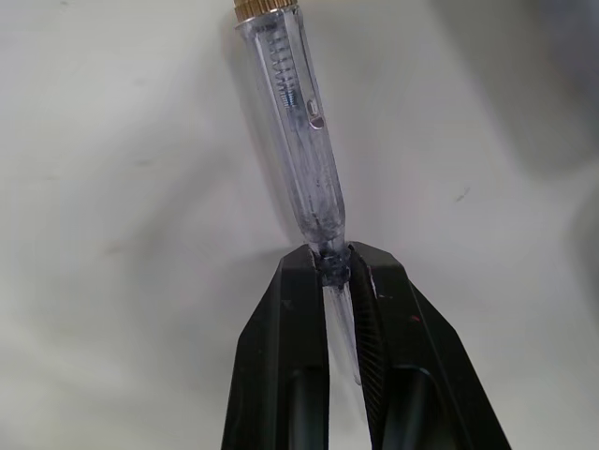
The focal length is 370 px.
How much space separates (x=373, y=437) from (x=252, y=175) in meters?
0.064

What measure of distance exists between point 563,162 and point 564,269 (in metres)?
0.033

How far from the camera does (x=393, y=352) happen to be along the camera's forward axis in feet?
0.201

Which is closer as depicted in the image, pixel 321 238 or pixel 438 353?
pixel 438 353

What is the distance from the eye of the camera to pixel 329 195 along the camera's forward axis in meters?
0.087

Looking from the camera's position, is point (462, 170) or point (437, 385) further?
point (462, 170)

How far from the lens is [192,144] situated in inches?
3.52

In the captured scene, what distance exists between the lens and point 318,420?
6.0 cm

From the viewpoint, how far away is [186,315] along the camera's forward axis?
10.7 centimetres

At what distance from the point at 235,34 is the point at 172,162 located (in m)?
0.033

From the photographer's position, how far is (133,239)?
9.8 centimetres

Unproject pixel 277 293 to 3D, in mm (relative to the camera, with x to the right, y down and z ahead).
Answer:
(-5, 13, 71)

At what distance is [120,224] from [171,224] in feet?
0.045

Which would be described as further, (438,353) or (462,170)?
(462,170)

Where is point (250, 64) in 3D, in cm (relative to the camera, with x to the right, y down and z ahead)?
(-1.1, -3.6, 8.2)

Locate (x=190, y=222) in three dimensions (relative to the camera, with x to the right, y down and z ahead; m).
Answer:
(-0.029, -0.001, 0.097)

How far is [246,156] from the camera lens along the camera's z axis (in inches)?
3.58

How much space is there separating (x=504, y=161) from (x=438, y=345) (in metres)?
0.056

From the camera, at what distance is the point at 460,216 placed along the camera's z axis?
0.327 ft

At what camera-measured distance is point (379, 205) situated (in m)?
0.098

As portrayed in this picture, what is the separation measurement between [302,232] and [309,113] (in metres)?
0.029
